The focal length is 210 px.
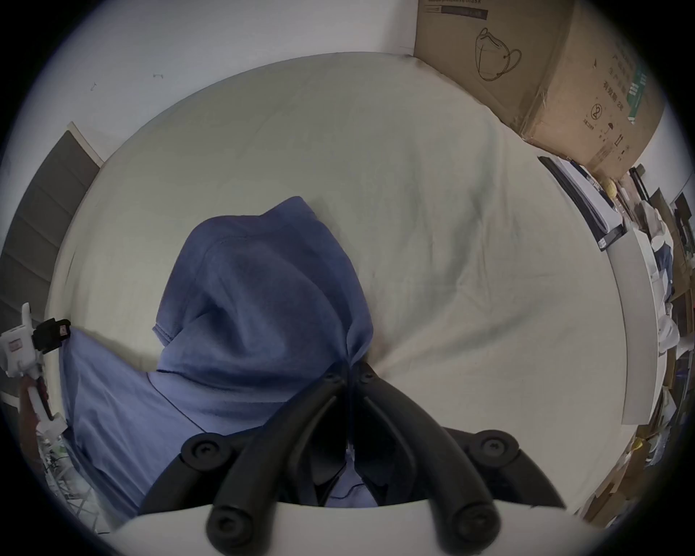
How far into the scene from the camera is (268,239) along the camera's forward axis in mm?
130

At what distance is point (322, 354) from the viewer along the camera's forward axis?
0.108 m

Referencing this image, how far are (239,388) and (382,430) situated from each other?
0.088 m

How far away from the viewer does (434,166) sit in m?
0.153

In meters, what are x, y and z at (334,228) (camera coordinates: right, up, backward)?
(-0.008, 0.032, -0.131)

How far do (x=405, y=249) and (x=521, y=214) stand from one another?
0.412 ft

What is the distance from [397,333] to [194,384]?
13.6cm

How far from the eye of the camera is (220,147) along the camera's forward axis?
0.180 meters

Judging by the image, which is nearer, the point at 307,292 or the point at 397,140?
the point at 307,292

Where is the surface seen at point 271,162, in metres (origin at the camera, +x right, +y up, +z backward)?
(-0.069, 0.105, -0.159)

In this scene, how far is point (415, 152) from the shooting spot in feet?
0.522

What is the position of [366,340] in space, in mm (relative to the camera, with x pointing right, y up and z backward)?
(10, -33, -106)

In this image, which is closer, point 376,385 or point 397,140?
point 376,385

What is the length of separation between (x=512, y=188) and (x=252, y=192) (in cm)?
23.9

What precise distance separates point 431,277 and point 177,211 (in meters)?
0.227

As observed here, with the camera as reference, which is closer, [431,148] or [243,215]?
[243,215]

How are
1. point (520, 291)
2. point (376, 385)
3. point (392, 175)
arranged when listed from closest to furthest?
point (376, 385)
point (520, 291)
point (392, 175)

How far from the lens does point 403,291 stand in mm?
116

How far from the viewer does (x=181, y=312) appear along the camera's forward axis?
4.57 inches

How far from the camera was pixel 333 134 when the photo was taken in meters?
0.171

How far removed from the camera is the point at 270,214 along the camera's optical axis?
0.135m

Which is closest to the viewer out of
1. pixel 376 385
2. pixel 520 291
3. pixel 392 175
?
pixel 376 385

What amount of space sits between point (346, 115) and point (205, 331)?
0.250m
